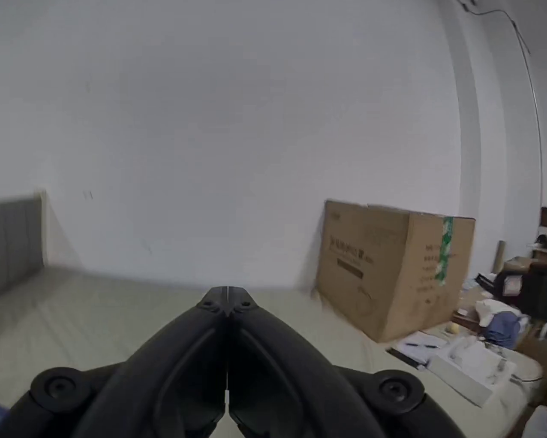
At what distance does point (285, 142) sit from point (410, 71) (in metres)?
1.244

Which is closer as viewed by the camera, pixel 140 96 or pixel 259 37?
pixel 140 96

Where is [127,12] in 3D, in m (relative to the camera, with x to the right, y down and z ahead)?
(-0.768, -1.138, 0.830)

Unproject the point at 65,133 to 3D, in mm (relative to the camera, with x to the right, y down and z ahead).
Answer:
(-1041, -408, 863)

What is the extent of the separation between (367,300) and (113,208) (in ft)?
4.022

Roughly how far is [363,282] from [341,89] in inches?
41.94

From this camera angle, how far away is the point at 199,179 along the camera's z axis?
3.681 feet

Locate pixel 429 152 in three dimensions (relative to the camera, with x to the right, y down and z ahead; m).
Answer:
(1.201, -0.445, 1.583)

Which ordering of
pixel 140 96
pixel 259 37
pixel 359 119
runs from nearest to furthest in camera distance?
pixel 140 96, pixel 259 37, pixel 359 119

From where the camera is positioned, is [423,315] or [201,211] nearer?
[423,315]

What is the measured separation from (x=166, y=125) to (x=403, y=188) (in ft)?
4.957

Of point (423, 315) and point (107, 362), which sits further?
point (423, 315)

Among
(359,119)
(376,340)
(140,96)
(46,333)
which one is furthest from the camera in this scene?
(359,119)

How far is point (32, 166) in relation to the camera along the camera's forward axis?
822mm

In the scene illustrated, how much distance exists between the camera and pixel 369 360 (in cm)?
72.3

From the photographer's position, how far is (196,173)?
1.113m

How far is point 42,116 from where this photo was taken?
2.605ft

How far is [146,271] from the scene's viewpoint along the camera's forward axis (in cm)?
110.4

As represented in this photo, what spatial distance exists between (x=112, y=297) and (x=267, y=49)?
145.5cm

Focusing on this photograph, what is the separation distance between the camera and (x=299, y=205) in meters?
1.299

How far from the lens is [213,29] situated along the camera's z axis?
1007 mm

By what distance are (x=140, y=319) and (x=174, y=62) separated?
119.5 centimetres

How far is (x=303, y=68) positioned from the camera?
47.00 inches
